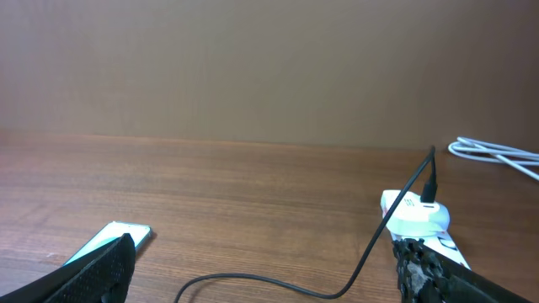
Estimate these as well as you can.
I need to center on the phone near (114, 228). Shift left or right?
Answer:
Left
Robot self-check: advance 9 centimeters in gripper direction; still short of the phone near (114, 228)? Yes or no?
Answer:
Yes
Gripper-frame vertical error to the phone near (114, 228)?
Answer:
Down: 17.7 centimeters
